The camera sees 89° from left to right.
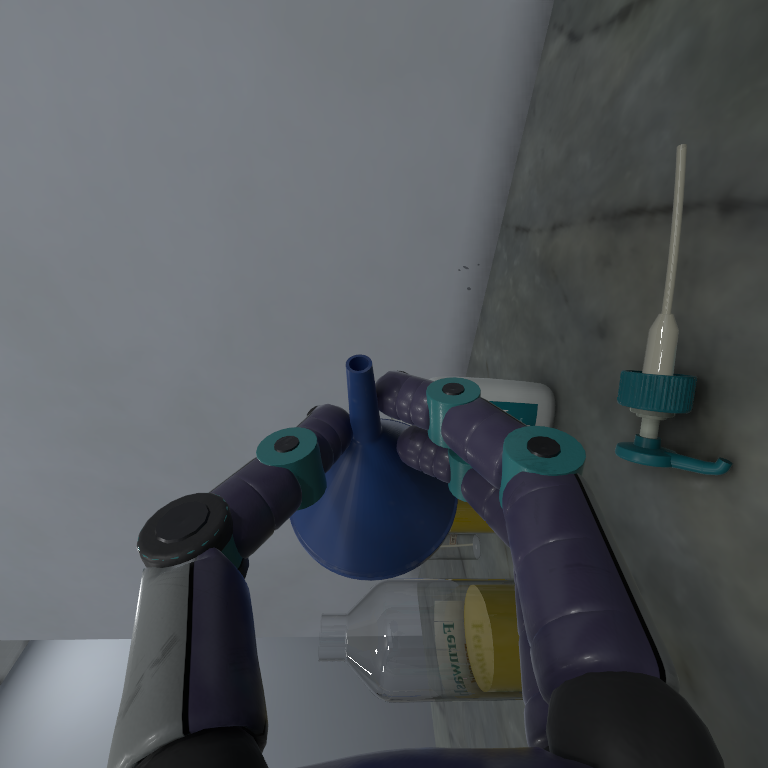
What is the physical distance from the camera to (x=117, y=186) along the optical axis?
0.440 meters

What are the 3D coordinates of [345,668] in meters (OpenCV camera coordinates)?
(-0.224, 1.653, 2.244)

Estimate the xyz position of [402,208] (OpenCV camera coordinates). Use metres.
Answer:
(0.022, -0.212, 0.467)

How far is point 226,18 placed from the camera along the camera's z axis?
1.209 feet

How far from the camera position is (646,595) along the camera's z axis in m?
0.219

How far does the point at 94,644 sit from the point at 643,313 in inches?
123.09

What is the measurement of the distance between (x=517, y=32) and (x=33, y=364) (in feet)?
2.408

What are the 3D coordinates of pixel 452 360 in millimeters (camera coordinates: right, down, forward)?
(104, -36, 586)

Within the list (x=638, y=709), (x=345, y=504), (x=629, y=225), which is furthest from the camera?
(x=629, y=225)

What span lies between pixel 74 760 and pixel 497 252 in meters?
2.869

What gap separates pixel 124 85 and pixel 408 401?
502mm

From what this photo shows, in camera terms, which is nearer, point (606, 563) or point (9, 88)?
point (606, 563)

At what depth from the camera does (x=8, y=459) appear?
648 mm

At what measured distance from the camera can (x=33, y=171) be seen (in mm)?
428

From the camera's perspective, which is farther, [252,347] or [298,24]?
[252,347]

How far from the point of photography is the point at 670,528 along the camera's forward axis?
205mm

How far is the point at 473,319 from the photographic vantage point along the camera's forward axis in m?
0.551

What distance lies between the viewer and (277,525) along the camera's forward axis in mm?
89

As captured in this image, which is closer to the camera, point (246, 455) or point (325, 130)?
point (325, 130)

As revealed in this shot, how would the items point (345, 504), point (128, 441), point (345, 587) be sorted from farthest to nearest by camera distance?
1. point (345, 587)
2. point (128, 441)
3. point (345, 504)

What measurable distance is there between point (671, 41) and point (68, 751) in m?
3.059

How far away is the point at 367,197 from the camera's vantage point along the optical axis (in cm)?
45.9

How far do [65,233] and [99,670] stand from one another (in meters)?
2.706
